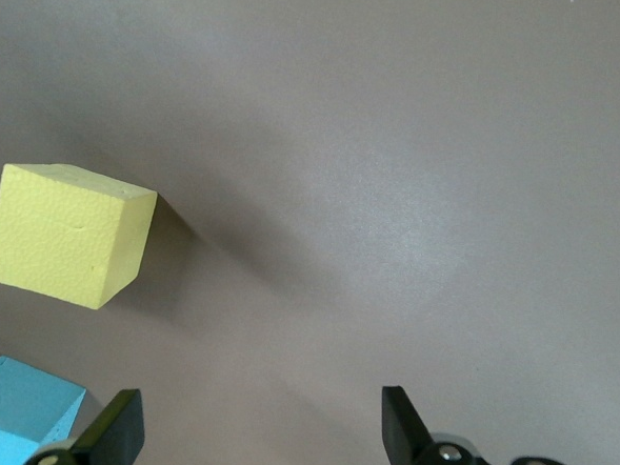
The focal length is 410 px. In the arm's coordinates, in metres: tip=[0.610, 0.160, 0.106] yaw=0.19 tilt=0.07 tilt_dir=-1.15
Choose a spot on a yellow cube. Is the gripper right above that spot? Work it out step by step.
Yellow cube: at (71, 226)
Spot straight below the gripper: (269, 304)
Offset right in the image ≈ -0.097 m
Offset up in the image ≈ 0.062 m
Image right, in the arm's axes = (cos(yaw), sin(yaw)) = (cos(0.19), sin(0.19)) = (0.982, 0.189)
Image up, in the arm's axes = (-sin(yaw), cos(yaw)) = (-0.189, 0.982)
Move = offset right · image right + offset up · image up = -0.097 · (0.982, 0.189) + 0.062 · (-0.189, 0.982) = (-0.107, 0.043) m
Target = tip + move = (0.610, 0.160) + (-0.107, 0.043) = (0.503, 0.203) m
Length of the move = √((-0.107)² + 0.043²) = 0.115 m
Lined up (within 0.02 m)? 0.115 ≥ 0.02, so no
